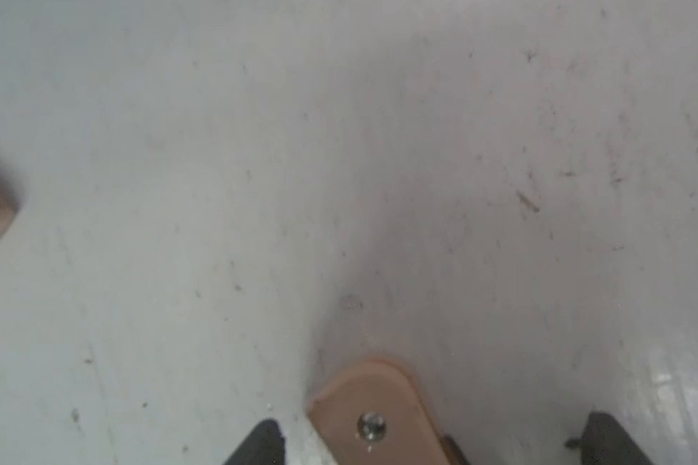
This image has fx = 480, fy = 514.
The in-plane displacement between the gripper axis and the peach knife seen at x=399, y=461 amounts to 0.3 centimetres left and 0.1 centimetres down.
